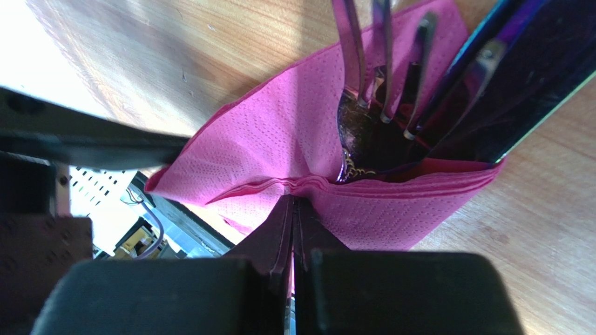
The pink napkin located at (280, 133) is located 5 cm from the end effector's fingertips.
Straight-line range from the fingertips to the cutlery located at (391, 84): 9 cm.
